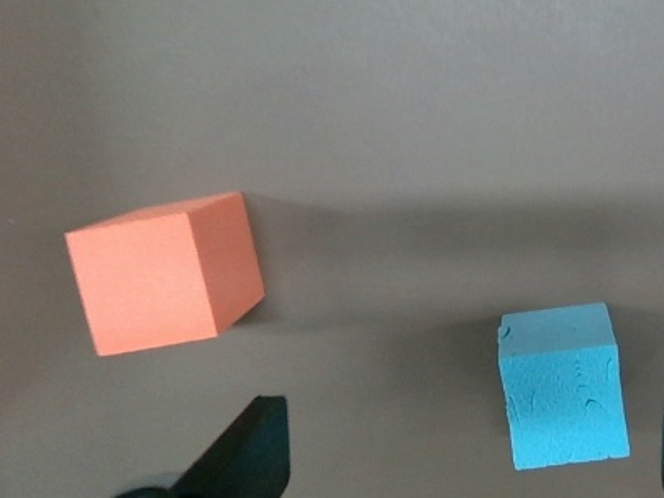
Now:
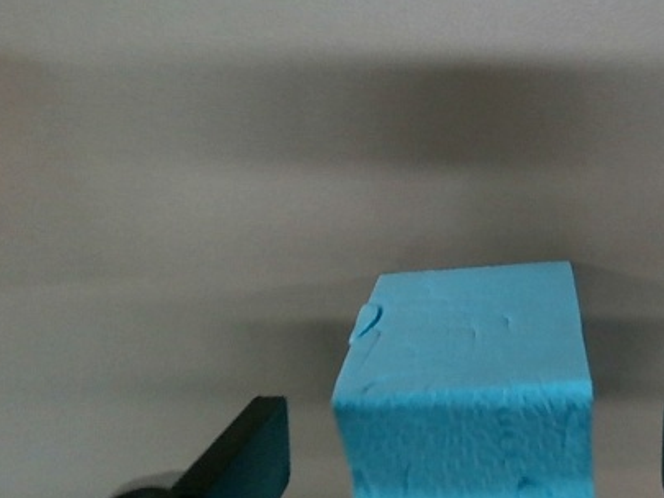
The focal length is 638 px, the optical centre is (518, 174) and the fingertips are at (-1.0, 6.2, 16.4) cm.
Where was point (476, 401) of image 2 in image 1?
[564, 357]
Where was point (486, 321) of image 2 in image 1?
[564, 329]
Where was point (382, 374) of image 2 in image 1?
[519, 349]
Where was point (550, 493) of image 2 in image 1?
[601, 407]
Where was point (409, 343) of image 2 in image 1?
[527, 339]
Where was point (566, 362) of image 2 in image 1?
[606, 340]
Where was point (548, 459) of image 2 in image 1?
[599, 387]
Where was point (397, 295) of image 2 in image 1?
[516, 322]
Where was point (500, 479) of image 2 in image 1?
[577, 399]
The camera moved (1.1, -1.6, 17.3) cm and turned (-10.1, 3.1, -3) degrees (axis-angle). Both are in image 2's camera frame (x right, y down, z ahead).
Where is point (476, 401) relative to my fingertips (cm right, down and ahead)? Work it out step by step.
Same point in image 1: (564, 357)
Lens distortion: small
Corrected for the turn = (564, 357) rotated by (10.1, -3.1, 3) degrees = (522, 241)
Shift in y = 241 - 401 = -160 px
Pixels from centre = 241 - 174 = 67 px
Depth = (focal length × move down - pixels from centre × move ahead) / shift = (638 × (-1.6) - 67 × 17.3) / (-160) = (-1020.8 - 1159.1) / (-160) = -2179.9 / (-160) = 13.6 cm
Right of the camera = (x - centre x) × depth / focal length = (476 - 518) × 13.6 / 638 = -0.9 cm
Down from the camera = (y - centre y) × depth / focal length = (401 - 174) × 13.6 / 638 = 4.8 cm
Offset = (right, down, depth) - fingertips = (-0.9, 4.8, 13.6) - (-1.0, 6.2, 16.4) = (0.1, -1.4, -2.8) cm
Between the fingers? maybe
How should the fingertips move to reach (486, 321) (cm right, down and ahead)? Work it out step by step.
Same point in image 1: (564, 329)
Lens distortion: small
Corrected for the turn = (564, 329) rotated by (10.1, -3.1, 3) degrees = (524, 215)
Shift in y = 215 - 321 = -106 px
Pixels from centre = 215 - 174 = 41 px
Depth = (focal length × move down - pixels from centre × move ahead) / shift = (638 × (-1.6) - 41 × 17.3) / (-106) = (-1020.8 - 709.3) / (-106) = -1730.1 / (-106) = 16.3 cm
Right of the camera = (x - centre x) × depth / focal length = (486 - 518) × 16.3 / 638 = -0.8 cm
Down from the camera = (y - centre y) × depth / focal length = (321 - 174) × 16.3 / 638 = 3.8 cm
Offset = (right, down, depth) - fingertips = (-0.8, 3.8, 16.3) - (-1.0, 6.2, 16.4) = (0.2, -2.4, -0.1) cm
Between the fingers? no
